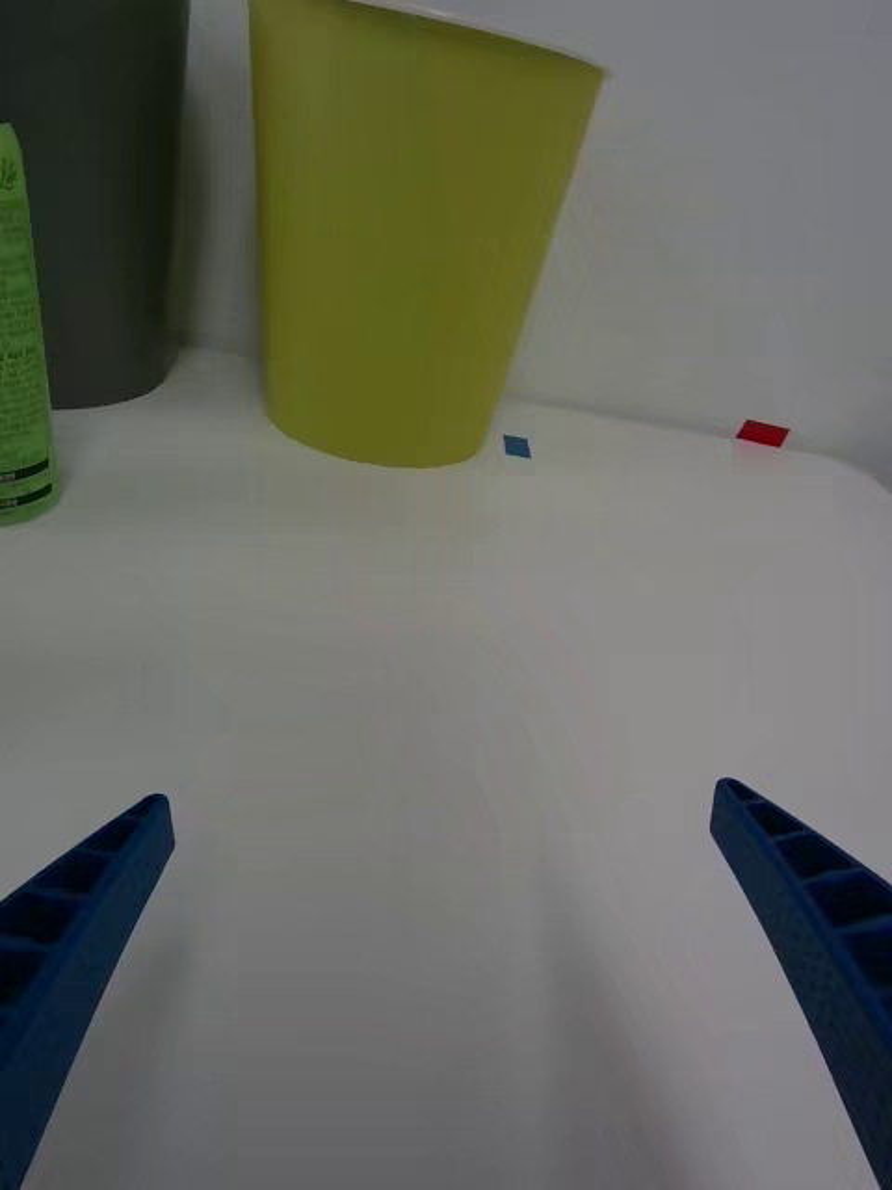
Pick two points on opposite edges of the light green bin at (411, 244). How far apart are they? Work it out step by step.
True size ≈ 22.9 cm
Edge pixels: (323, 451), (431, 19)
Size in the image = √((431 - 323)² + (451 - 19)²) = 445 px
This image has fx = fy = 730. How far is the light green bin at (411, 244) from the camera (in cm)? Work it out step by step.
Distance = focal length · true size / size in the image = 730 · 22.9 / 445 = 37.6 cm
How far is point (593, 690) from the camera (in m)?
0.316
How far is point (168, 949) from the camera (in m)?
0.192
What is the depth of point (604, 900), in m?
0.229
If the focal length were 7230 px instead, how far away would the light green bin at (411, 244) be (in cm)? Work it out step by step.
Distance = focal length · true size / size in the image = 7230 · 22.9 / 445 = 372.1 cm
